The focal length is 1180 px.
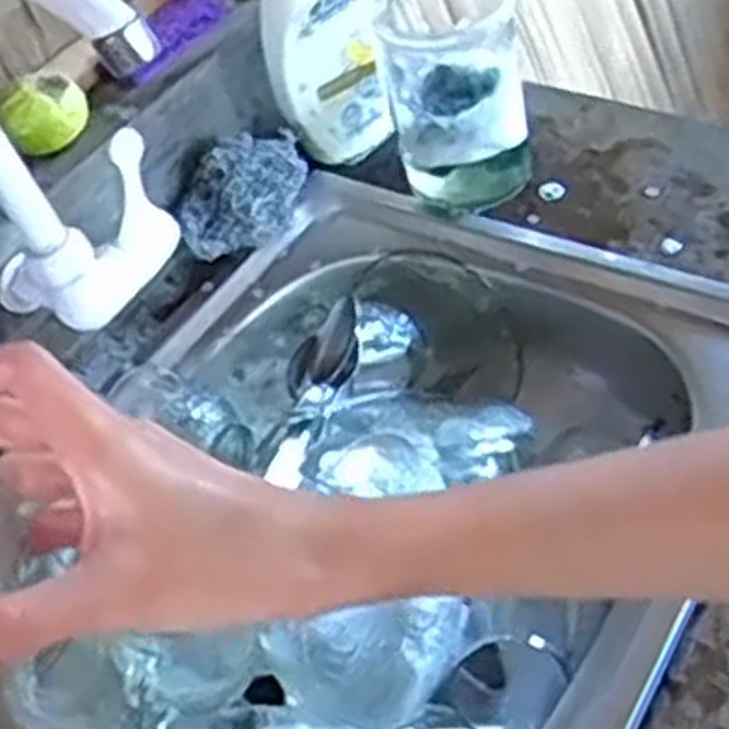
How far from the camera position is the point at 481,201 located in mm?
849

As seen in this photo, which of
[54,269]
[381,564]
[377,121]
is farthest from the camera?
[377,121]

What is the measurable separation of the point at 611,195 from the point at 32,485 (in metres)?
0.53

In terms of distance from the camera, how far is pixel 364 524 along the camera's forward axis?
1.194 ft

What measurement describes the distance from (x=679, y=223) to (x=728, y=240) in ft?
0.12

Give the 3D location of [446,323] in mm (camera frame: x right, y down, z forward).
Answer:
(59, -30, 850)

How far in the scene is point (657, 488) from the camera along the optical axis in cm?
38.6

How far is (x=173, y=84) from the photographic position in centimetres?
84.5

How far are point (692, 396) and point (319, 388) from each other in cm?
23.1

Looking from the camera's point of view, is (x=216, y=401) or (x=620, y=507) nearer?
(x=620, y=507)

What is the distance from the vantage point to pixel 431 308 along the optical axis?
33.50 inches

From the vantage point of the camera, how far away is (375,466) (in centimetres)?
60.9

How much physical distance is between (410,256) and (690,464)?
18.25 inches

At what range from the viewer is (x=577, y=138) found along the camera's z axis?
882 mm

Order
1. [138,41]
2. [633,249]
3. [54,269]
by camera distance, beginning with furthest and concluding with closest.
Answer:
[633,249]
[54,269]
[138,41]

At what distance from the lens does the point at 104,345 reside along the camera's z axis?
834 mm

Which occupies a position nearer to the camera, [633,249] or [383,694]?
[383,694]

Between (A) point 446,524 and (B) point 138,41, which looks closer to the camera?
(A) point 446,524

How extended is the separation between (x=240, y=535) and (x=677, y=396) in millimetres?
445

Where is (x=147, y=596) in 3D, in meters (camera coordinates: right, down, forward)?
(-0.058, 0.062, 0.344)

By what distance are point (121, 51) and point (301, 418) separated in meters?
0.30

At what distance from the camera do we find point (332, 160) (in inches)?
36.35

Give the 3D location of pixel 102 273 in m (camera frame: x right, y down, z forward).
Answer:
(-0.155, -0.056, 0.730)
